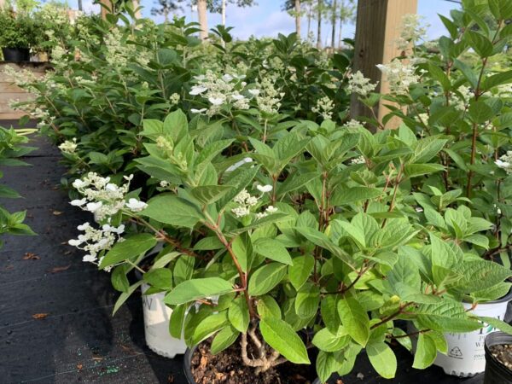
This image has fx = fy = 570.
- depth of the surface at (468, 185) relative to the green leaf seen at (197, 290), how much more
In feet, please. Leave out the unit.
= 1.7
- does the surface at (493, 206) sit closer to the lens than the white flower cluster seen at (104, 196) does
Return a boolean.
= False
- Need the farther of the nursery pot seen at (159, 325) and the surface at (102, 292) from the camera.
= surface at (102, 292)
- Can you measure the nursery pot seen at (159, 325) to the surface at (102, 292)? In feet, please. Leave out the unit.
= 1.6
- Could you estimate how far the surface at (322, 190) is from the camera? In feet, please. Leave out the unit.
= 3.6
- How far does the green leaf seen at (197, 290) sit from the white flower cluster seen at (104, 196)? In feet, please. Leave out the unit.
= 0.8
